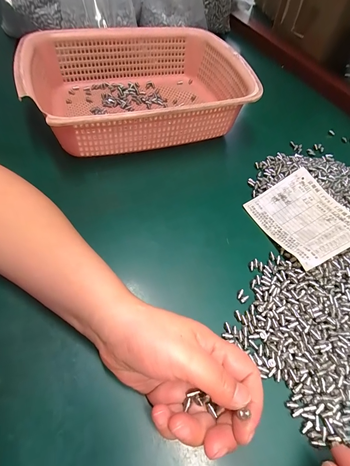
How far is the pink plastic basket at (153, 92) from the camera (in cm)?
38.0
